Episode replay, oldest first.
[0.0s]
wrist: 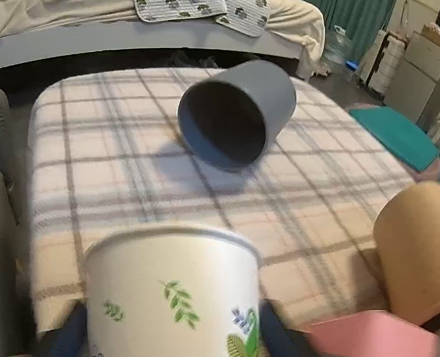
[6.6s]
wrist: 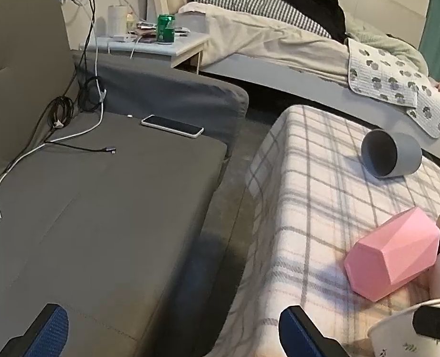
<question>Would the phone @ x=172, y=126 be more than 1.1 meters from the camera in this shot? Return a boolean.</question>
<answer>False</answer>
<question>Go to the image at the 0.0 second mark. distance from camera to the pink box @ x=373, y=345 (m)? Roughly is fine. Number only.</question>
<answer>0.09</answer>
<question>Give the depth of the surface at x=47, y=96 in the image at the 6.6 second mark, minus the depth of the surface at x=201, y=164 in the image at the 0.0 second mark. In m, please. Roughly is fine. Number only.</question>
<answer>0.43</answer>
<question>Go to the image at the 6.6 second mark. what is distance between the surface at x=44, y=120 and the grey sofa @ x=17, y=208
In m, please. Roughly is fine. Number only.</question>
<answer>0.29</answer>
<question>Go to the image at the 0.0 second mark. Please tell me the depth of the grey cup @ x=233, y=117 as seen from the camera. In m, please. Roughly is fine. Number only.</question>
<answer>0.23</answer>
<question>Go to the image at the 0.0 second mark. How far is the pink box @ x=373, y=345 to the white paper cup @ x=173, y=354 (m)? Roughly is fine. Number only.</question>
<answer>0.07</answer>
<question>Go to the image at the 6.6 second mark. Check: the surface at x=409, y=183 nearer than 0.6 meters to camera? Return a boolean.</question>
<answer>True</answer>
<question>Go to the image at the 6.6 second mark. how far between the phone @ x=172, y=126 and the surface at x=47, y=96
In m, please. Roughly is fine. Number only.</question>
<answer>0.35</answer>
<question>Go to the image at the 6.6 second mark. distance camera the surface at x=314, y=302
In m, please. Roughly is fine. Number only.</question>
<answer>0.21</answer>
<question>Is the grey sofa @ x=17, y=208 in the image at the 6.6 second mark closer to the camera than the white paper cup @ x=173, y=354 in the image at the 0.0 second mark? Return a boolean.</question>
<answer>False</answer>
